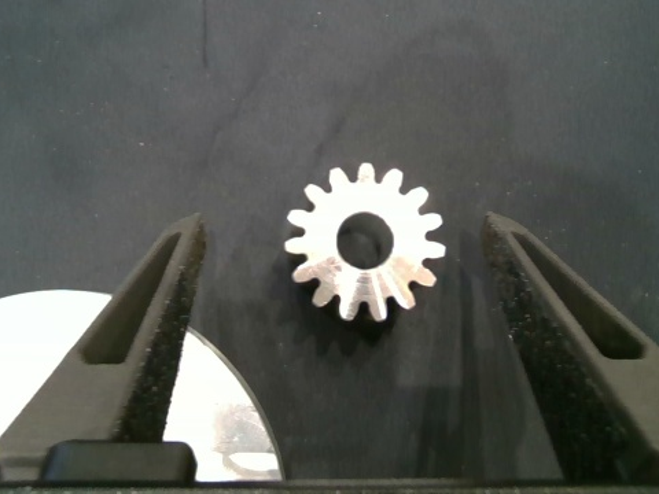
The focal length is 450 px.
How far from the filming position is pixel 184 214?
0.140m

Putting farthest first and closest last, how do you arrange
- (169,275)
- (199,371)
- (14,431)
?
(199,371), (169,275), (14,431)

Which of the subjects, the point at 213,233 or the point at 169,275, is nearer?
the point at 169,275

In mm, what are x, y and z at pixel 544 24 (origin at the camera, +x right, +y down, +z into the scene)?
(71, -75, 153)

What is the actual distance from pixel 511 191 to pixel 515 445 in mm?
77

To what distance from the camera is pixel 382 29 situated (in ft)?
0.494

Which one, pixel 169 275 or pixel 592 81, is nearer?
pixel 169 275

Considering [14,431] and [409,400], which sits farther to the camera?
[409,400]

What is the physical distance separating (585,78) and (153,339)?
0.504 ft

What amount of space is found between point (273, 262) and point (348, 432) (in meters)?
0.056

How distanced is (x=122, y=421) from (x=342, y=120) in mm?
111

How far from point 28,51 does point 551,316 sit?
0.578 ft

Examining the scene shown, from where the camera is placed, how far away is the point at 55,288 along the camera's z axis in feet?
0.445

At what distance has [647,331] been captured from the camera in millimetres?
141

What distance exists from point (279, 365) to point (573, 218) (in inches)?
4.04

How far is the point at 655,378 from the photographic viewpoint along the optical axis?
0.076 meters

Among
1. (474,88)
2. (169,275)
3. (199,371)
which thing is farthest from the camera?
(474,88)

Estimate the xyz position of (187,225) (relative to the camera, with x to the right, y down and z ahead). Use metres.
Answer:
(-0.037, -0.005, 0.112)

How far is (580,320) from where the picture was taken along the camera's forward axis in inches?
3.73

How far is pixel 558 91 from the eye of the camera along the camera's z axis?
0.150 m

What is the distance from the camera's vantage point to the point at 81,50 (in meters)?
0.146

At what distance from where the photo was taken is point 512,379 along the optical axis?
138mm

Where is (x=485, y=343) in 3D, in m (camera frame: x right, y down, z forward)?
(0.047, 0.029, 0.139)
